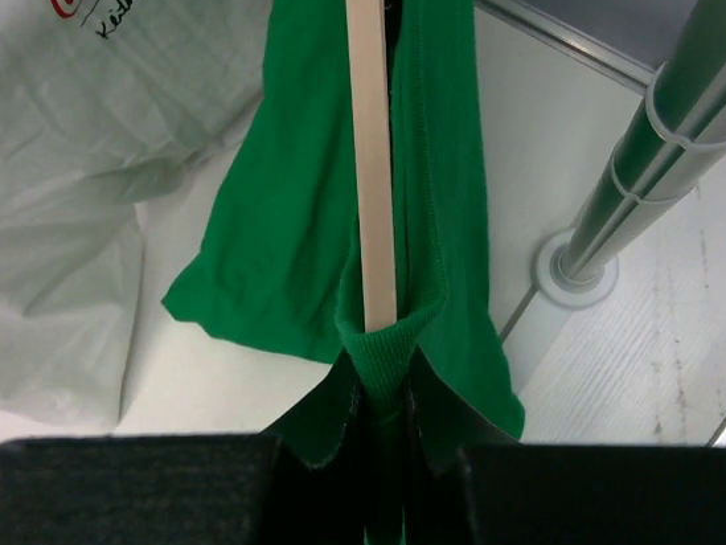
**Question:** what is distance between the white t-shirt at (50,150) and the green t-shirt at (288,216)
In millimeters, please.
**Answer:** Straight line: 165 millimeters.

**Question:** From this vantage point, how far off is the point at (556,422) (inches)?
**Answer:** It's about 14.6 inches away.

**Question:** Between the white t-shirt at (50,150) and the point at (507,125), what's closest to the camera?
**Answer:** The white t-shirt at (50,150), by the look of it.

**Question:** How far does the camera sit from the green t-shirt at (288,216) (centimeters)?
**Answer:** Somewhere near 41.0 centimeters.

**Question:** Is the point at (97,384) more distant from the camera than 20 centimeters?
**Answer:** Yes

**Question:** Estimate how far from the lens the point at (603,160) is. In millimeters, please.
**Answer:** 381 millimeters.

